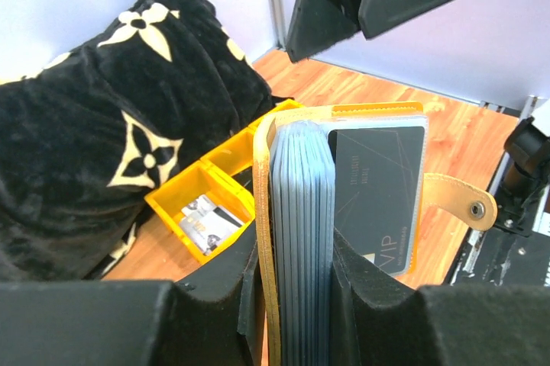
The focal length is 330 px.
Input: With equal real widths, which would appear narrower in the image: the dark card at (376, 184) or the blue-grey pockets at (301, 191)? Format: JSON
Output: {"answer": "the dark card"}
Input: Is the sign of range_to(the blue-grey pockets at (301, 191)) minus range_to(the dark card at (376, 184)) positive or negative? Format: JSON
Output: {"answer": "negative"}
